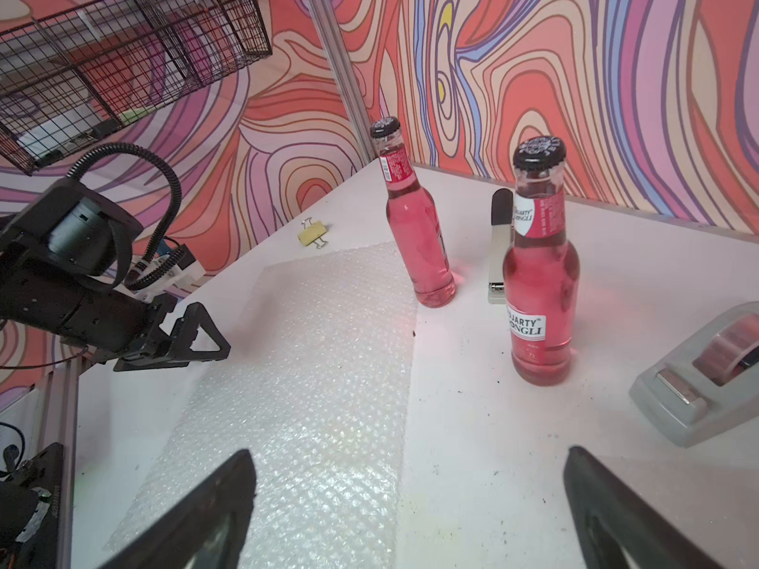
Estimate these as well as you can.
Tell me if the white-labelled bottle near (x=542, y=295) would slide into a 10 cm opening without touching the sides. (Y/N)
Y
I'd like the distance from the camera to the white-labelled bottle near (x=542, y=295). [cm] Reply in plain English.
From the lens, the white-labelled bottle near (x=542, y=295) is about 22.9 cm away.
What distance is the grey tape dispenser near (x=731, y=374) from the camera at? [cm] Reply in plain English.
The grey tape dispenser near (x=731, y=374) lies at roughly 24.1 cm from the camera.
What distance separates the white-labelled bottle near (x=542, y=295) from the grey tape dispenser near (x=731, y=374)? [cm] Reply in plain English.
The 3D distance between the white-labelled bottle near (x=542, y=295) and the grey tape dispenser near (x=731, y=374) comes to 15.9 cm.
